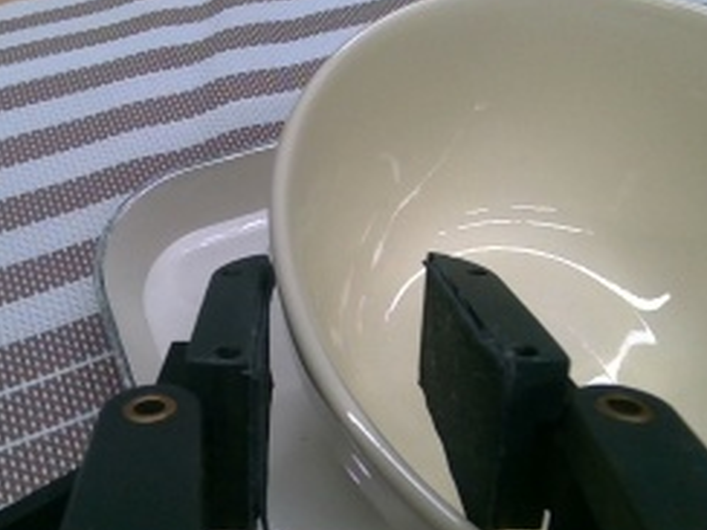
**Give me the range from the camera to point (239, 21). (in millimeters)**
218 mm.

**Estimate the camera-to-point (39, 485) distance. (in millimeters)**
123 mm.

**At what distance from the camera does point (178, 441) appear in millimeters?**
59 mm.

